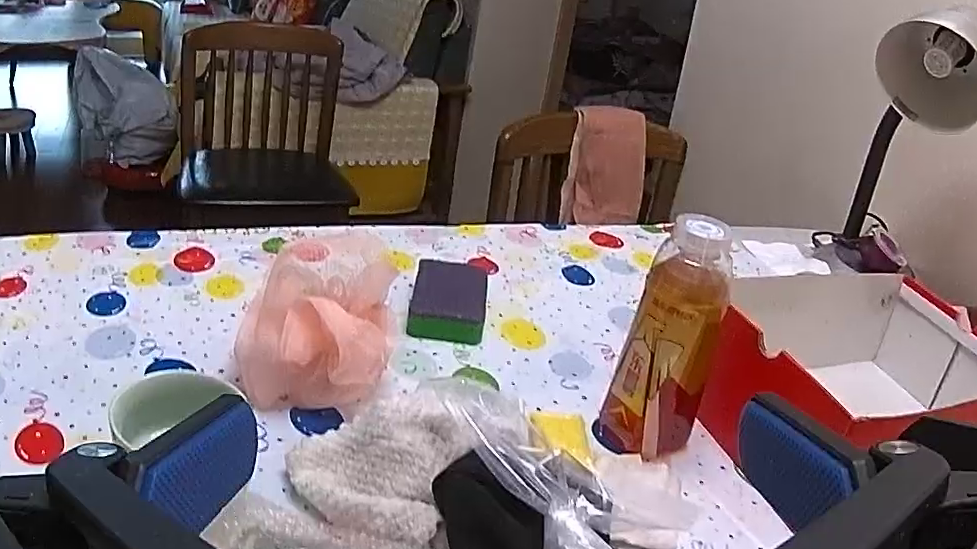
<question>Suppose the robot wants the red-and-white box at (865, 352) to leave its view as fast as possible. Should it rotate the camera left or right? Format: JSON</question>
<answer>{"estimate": "left"}</answer>
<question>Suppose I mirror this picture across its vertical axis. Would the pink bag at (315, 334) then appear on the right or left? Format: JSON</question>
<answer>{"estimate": "right"}</answer>
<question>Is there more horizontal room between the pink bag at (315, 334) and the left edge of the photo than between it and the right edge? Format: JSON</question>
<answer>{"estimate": "no"}</answer>
